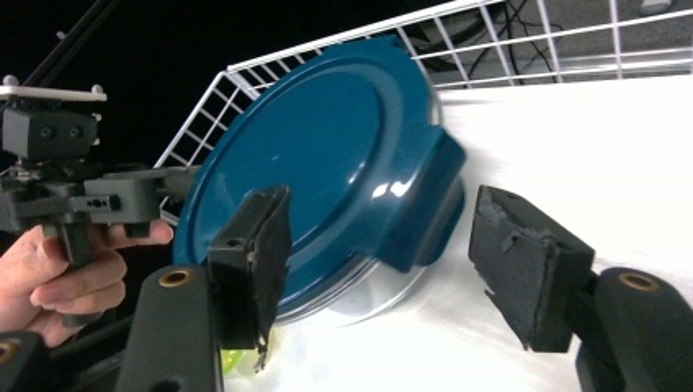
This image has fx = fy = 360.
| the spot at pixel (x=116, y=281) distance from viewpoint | 25.5 cm |
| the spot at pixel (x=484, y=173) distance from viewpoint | 40.3 cm |
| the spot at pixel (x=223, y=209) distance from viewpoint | 21.5 cm |
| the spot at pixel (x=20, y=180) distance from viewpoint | 21.2 cm |
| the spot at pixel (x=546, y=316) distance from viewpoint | 7.3 cm |
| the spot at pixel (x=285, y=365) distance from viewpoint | 43.6 cm |
